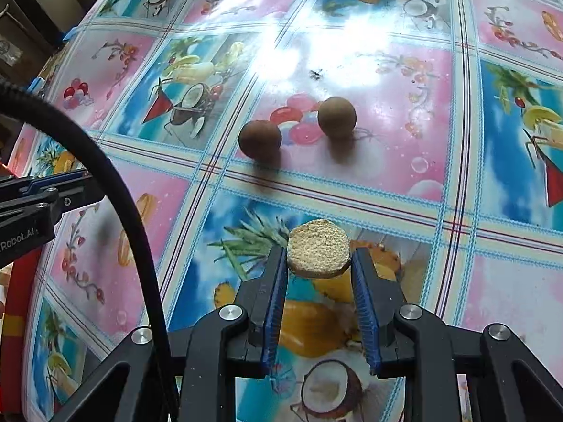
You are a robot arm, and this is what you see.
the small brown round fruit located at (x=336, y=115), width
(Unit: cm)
Best guess: 2.2 cm.

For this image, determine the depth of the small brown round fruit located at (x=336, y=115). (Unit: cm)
Approximately 16.0 cm.

